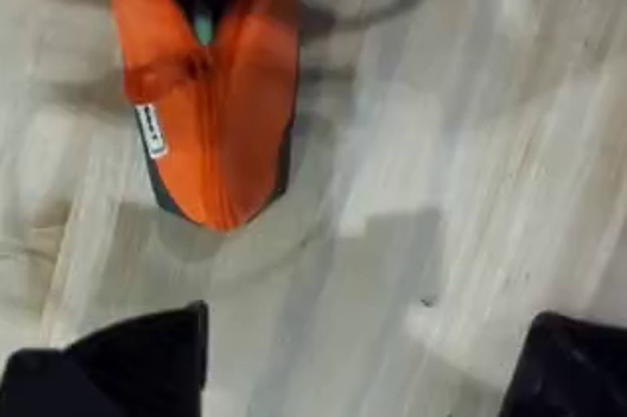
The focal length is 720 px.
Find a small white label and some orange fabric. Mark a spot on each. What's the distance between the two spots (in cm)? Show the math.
Small white label: pixel (145, 112), depth ~ 36.5 cm
Orange fabric: pixel (217, 88), depth ~ 32.9 cm
Offset in the image plane ~ 3.6 cm
Depth offset = 36.5 - 32.9 = 3.6 cm
Straight-line distance = sqrt(offset in the image plane**2 + depth offset**2) = sqrt(3.6**2 + 3.6**2) = 5.1 cm
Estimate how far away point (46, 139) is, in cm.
42.2
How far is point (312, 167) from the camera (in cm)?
42.6
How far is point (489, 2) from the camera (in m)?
0.412
